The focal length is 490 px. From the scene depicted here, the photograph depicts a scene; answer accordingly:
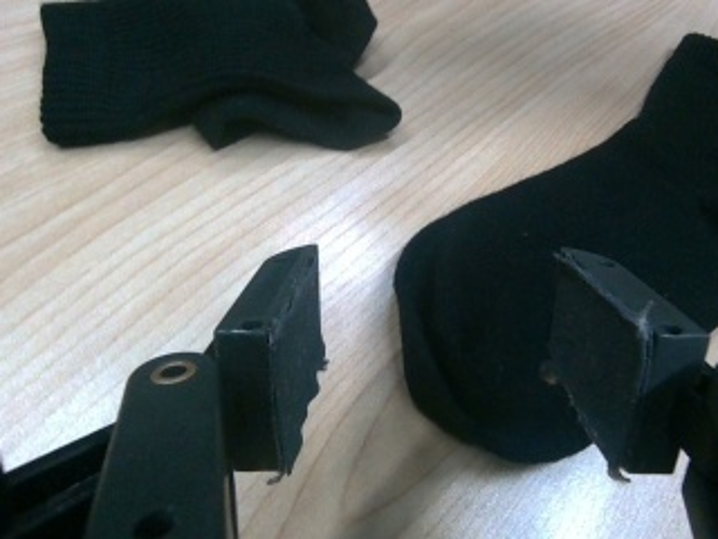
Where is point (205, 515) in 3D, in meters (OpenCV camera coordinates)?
(-0.015, 0.024, 0.048)

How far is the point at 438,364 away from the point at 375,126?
0.094 metres

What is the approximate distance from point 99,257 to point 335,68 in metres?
0.105

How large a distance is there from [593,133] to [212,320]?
0.563ft

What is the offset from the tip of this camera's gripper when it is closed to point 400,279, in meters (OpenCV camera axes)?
(-0.005, -0.005, 0.033)

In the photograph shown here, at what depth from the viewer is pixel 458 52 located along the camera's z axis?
0.740 ft

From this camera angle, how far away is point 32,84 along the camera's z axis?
18.3 cm

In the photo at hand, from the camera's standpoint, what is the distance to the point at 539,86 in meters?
0.217

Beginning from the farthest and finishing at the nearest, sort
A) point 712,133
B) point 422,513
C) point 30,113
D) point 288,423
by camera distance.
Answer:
point 712,133, point 30,113, point 422,513, point 288,423

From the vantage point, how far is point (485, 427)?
0.121 metres

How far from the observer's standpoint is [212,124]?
168 mm

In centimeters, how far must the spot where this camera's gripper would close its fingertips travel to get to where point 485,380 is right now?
3.1

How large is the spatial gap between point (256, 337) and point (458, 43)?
0.208 meters

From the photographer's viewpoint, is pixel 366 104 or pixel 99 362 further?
pixel 366 104

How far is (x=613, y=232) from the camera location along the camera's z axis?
0.168m

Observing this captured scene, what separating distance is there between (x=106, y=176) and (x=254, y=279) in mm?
102

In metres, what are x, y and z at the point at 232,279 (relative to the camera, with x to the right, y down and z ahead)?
(-0.037, 0.003, 0.145)

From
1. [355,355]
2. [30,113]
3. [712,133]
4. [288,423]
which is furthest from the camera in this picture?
[712,133]

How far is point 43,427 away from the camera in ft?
0.386

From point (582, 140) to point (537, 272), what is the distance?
81mm

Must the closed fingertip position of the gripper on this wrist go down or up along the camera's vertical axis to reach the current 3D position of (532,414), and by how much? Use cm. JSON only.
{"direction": "down", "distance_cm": 3.0}

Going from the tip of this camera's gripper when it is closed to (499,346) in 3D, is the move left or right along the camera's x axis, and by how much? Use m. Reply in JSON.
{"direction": "right", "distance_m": 0.021}

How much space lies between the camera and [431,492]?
0.381ft

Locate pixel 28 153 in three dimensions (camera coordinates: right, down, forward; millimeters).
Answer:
(-107, -37, 164)

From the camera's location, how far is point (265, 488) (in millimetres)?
114

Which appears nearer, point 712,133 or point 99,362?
point 99,362

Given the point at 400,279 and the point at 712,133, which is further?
the point at 712,133
